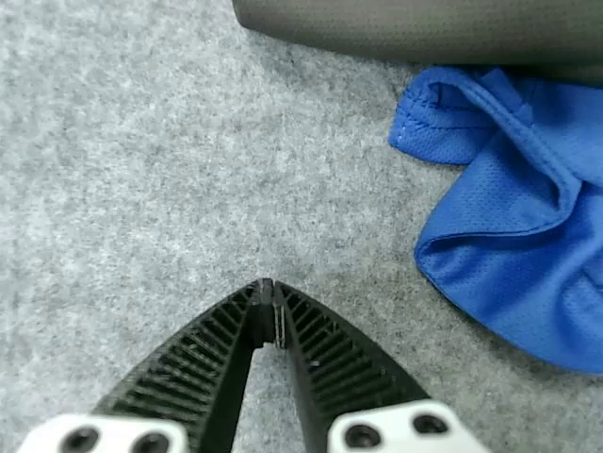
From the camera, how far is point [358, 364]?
About 3.4 inches

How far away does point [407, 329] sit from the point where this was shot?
About 5.2 inches

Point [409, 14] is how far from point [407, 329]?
About 3.5 inches

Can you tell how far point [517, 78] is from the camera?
About 5.3 inches

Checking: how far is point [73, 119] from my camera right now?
About 5.5 inches

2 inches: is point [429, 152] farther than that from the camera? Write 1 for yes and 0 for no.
1

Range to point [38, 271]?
About 5.4 inches

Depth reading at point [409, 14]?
About 4.5 inches

